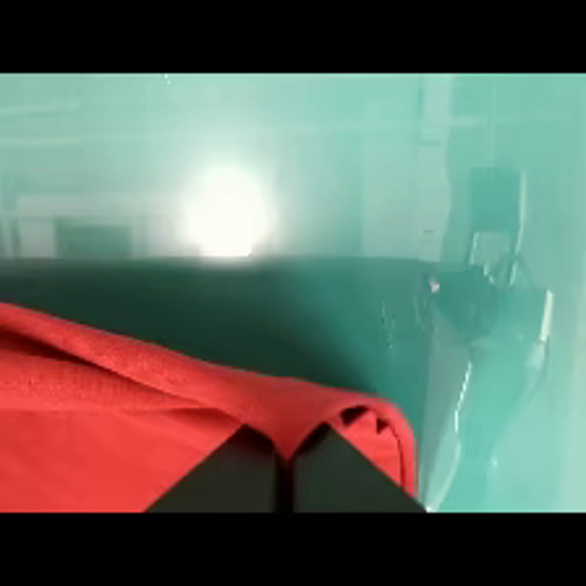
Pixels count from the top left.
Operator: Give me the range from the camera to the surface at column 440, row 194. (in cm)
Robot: About 19.2 centimetres.
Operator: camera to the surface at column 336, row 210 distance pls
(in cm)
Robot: About 20.1 centimetres.
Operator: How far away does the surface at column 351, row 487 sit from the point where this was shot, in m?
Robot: Roughly 0.114 metres from the viewpoint.
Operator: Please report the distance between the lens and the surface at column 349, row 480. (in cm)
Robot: It's about 11.8 centimetres away.
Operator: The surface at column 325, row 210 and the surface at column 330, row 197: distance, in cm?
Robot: Straight line: 0.5 centimetres.
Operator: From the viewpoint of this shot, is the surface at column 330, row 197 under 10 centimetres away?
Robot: No.
